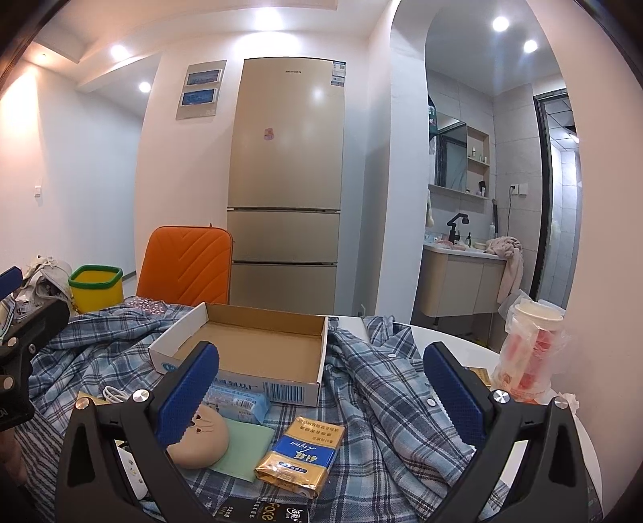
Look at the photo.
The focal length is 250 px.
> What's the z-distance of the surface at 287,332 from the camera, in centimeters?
about 43.6 cm
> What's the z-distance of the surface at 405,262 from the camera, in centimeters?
about 128.0 cm
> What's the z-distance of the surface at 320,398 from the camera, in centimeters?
about 28.3 cm
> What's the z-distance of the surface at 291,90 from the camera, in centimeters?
about 94.0 cm
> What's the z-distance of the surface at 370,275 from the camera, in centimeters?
about 143.0 cm
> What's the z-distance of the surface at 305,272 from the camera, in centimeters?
about 115.4 cm
